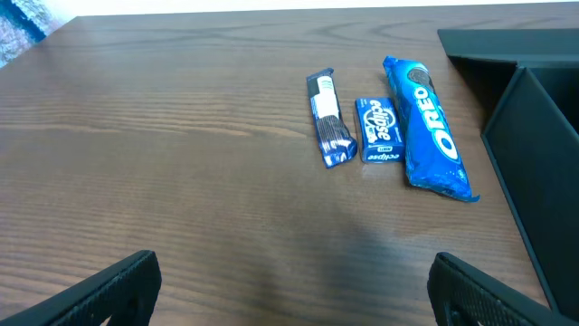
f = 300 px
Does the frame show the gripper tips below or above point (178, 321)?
Above
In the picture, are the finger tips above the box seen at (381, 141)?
No
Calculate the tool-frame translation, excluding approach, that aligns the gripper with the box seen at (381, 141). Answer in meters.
0.083 meters right, 0.029 meters down
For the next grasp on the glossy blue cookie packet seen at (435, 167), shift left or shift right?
Right
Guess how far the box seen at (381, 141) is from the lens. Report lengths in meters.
Around 0.271 meters
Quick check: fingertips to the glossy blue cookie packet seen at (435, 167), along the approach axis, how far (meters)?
Around 0.138 meters
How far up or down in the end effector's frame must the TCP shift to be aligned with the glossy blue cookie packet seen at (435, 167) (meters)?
0.033 meters down
